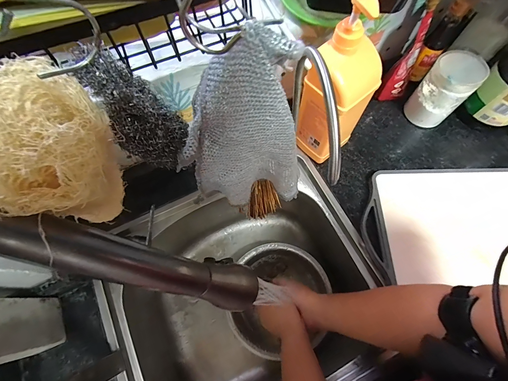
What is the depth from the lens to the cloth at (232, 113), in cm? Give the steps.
Opposite edges: (249, 20), (240, 207)
Real span parallel to the image plane ≈ 13.7 cm
Span in the image = √((249 - 240)² + (207 - 20)²) = 187 px
Focal length ≈ 260 px
Distance = focal length × real span / span in the image = 260 × 13.7 / 187 = 19.0 cm
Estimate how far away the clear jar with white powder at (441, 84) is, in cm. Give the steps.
Opposite edges: (409, 122), (477, 54)
Real span parallel to the image plane ≈ 18.7 cm
Span in the image = √((477 - 409)² + (122 - 54)²) = 96 px
Distance = focal length × real span / span in the image = 260 × 18.7 / 96 = 50.6 cm
